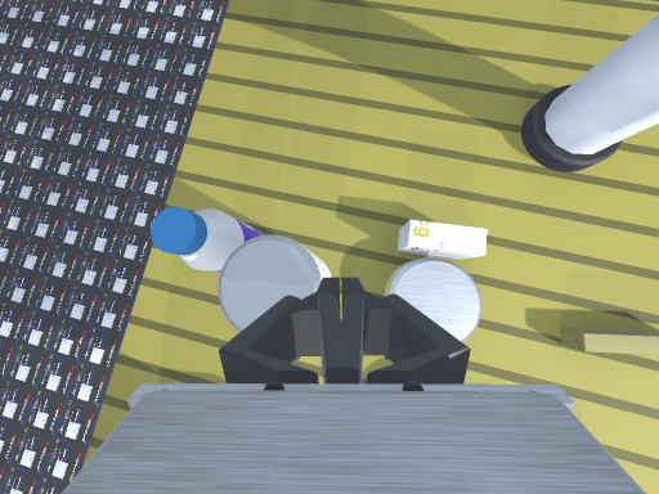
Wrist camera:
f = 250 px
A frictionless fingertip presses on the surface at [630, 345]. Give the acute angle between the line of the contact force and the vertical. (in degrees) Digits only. 0
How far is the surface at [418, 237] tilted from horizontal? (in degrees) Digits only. 0
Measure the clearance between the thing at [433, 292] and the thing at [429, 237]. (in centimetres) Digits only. 0.5
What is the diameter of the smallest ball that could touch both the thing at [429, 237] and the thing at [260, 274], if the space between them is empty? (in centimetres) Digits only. 7.6
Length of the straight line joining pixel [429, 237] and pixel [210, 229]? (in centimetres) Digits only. 18.0
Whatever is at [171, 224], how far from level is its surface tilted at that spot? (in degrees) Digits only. 0
